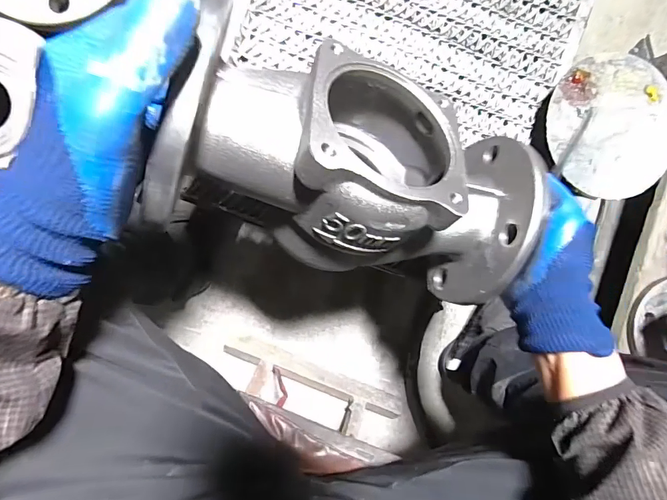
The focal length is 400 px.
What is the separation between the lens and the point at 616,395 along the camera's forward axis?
9.68 inches

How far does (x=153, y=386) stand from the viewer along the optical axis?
31.4 cm

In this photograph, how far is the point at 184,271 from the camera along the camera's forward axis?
56.6 centimetres

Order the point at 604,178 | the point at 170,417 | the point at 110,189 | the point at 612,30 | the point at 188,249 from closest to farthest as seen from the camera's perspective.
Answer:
the point at 110,189 < the point at 170,417 < the point at 604,178 < the point at 188,249 < the point at 612,30

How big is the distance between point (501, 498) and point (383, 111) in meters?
0.35

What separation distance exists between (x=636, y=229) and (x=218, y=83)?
656 millimetres

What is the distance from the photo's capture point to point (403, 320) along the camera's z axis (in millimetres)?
689

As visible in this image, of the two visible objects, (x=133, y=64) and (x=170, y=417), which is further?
(x=170, y=417)

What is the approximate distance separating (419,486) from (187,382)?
23.2cm

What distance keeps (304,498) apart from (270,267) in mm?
390

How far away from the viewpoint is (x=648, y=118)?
0.44 metres

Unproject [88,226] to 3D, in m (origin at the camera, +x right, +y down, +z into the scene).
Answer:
(-0.115, -0.011, 0.197)

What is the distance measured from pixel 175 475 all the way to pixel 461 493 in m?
0.24

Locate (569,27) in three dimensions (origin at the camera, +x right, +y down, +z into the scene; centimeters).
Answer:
(29.4, -27.7, 46.9)

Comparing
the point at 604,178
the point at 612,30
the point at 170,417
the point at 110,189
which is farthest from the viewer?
the point at 612,30

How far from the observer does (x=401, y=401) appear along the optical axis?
0.69 m

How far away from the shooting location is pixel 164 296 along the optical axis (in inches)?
21.04

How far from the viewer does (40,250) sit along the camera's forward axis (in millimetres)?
193

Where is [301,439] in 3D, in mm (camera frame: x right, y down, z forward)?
(-35, 215, 452)

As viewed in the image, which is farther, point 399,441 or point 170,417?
point 399,441

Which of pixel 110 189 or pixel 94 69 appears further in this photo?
pixel 110 189

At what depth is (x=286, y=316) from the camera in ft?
2.25

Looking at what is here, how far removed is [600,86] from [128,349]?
54.6cm
